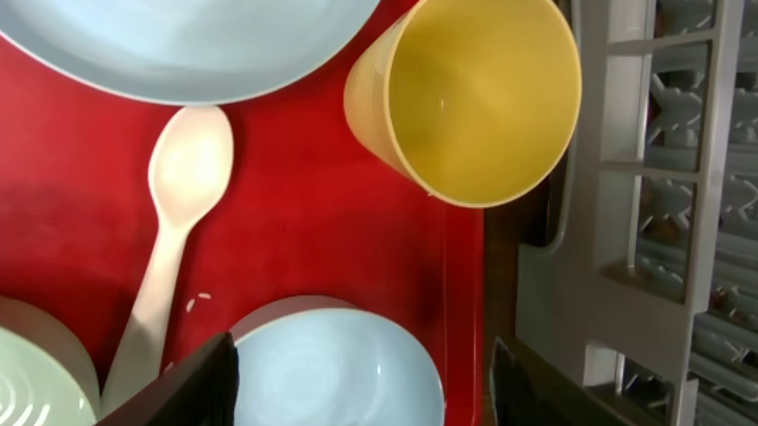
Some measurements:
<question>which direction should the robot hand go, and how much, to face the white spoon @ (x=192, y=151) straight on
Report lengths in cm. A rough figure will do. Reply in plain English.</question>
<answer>Translate 7 centimeters to the left and 0 centimeters up.</answer>
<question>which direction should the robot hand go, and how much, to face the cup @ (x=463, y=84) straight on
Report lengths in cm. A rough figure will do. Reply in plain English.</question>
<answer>Translate 5 centimeters to the right and 2 centimeters up.</answer>
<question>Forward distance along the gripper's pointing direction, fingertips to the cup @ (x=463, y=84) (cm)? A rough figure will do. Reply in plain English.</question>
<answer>15 centimeters forward.</answer>
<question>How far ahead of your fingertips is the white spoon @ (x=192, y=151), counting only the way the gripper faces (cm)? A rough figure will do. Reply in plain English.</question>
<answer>11 centimeters more.</answer>
